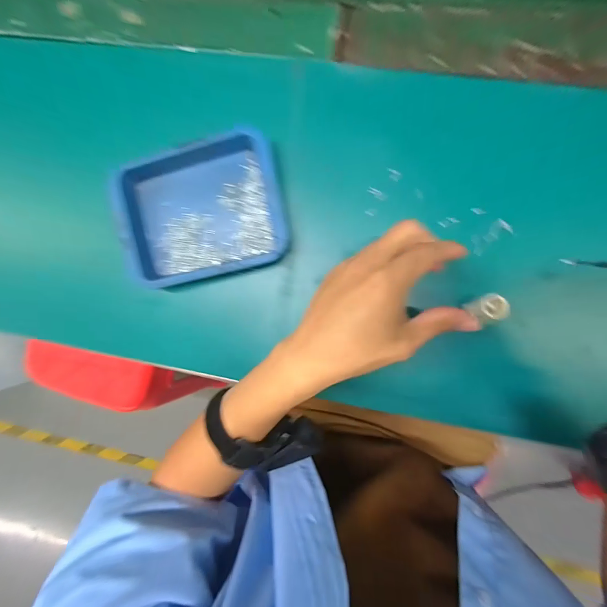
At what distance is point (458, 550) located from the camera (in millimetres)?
252

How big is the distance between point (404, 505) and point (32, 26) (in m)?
0.611

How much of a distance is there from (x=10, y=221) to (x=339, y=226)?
0.468 meters

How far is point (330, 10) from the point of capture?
305mm

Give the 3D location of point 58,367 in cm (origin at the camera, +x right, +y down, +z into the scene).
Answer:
(-49.7, 13.1, 61.9)

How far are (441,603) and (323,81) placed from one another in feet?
1.392

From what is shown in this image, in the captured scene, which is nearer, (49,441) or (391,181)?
(391,181)

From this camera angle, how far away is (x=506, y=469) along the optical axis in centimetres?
44.5

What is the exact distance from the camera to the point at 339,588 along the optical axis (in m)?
0.192

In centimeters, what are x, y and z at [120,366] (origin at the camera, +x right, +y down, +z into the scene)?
(-36.8, 12.8, 61.7)

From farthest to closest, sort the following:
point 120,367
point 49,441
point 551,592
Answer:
point 49,441
point 120,367
point 551,592

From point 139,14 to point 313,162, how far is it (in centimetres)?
21.8

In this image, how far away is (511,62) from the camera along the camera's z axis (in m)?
0.288

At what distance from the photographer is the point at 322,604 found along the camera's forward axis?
7.01 inches

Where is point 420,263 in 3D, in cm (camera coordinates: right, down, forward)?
(7.3, -2.4, 20.7)

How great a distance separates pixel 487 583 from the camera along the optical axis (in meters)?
0.227

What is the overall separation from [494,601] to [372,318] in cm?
22.1

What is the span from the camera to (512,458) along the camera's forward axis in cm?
44.0

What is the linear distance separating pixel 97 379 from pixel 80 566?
20.40 inches

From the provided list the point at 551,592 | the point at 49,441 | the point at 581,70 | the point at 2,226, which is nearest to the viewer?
the point at 551,592

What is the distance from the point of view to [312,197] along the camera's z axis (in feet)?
1.024

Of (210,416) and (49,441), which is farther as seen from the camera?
(49,441)

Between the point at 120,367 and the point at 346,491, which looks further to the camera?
the point at 120,367
